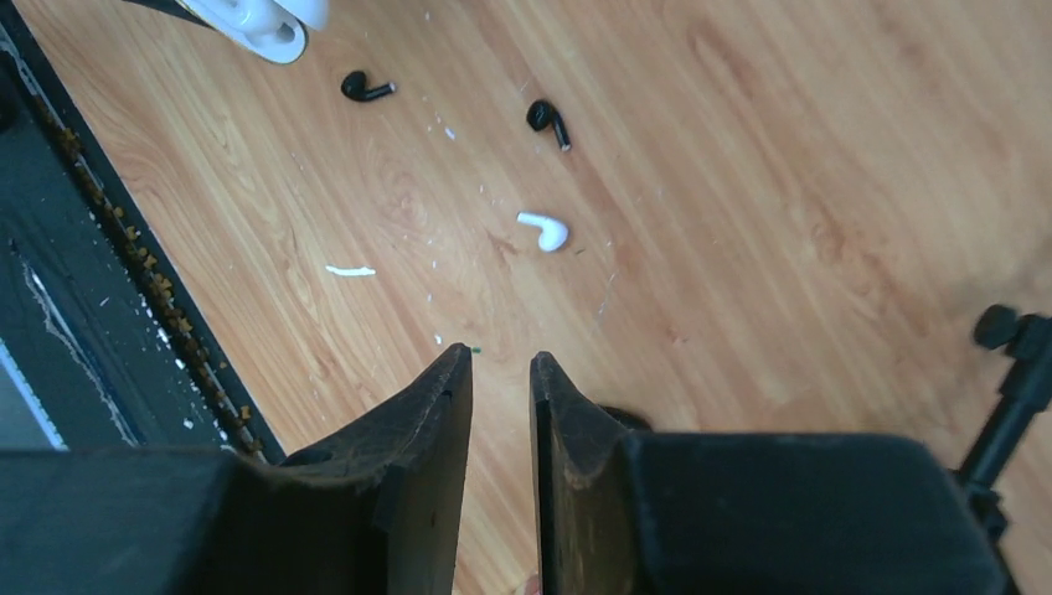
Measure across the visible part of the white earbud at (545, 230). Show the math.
True span ≈ 2.8 cm
Edge pixels: (527, 212), (561, 245)
Span in the image = √((561 − 527)² + (245 − 212)²) = 47 px
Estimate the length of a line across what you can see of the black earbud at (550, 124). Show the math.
True span ≈ 3.2 cm
Edge pixels: (530, 105), (570, 144)
Span in the image = √((570 − 530)² + (144 − 105)²) = 56 px
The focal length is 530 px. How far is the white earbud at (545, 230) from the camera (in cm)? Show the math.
Depth = focal length × true span / span in the image = 530 × 2.8 / 47 = 31.6 cm
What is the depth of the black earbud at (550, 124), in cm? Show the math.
Depth = focal length × true span / span in the image = 530 × 3.2 / 56 = 30.3 cm
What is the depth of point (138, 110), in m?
0.36
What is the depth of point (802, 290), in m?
0.30
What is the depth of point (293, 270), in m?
0.35
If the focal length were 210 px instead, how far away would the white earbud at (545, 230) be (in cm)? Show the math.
Depth = focal length × true span / span in the image = 210 × 2.8 / 47 = 12.5 cm
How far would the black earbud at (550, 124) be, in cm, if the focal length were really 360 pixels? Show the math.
Depth = focal length × true span / span in the image = 360 × 3.2 / 56 = 20.6 cm
